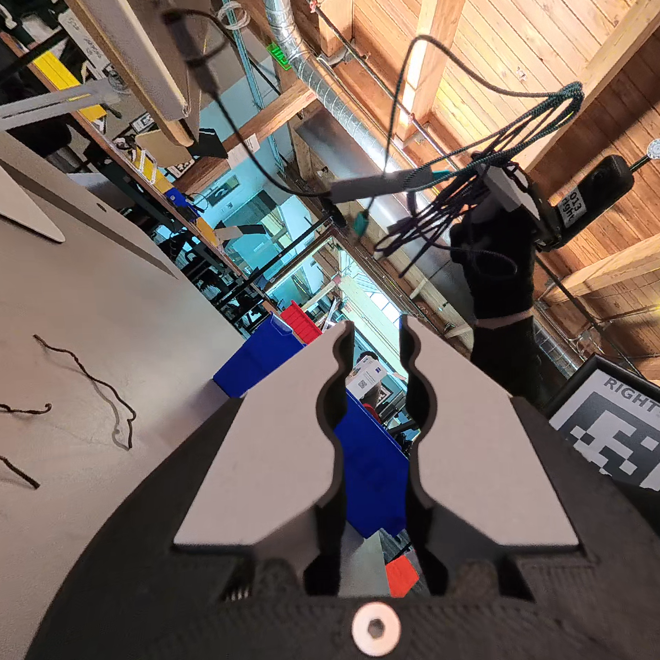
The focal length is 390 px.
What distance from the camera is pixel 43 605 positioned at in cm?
12.4

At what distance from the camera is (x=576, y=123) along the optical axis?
293.1cm

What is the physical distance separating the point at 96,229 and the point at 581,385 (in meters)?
0.846

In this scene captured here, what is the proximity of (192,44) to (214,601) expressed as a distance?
56.2 cm

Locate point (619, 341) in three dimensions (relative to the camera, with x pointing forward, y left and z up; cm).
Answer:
(408.9, -338.8, -14.4)

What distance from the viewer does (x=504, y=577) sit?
0.055 m

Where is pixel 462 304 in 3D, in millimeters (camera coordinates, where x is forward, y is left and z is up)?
(4582, -1650, 286)

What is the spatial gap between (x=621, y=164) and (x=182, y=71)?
0.465m

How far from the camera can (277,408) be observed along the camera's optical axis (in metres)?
0.092

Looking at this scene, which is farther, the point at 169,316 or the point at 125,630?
the point at 169,316

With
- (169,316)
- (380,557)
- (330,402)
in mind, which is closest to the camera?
(330,402)

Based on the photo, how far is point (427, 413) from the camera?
9.0cm

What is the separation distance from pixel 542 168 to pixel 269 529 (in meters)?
4.280

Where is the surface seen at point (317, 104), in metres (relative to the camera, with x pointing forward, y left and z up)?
(5.242, 0.098, 2.818)

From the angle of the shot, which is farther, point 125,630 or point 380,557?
point 380,557

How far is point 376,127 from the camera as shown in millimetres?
4324

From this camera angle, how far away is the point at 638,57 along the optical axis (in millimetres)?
2302

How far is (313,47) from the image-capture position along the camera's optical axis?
16.215 ft

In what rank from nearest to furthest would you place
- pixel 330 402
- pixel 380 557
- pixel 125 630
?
pixel 125 630
pixel 330 402
pixel 380 557

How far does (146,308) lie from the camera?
0.476m

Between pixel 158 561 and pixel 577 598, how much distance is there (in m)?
0.064

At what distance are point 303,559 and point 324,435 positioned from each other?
0.078 ft
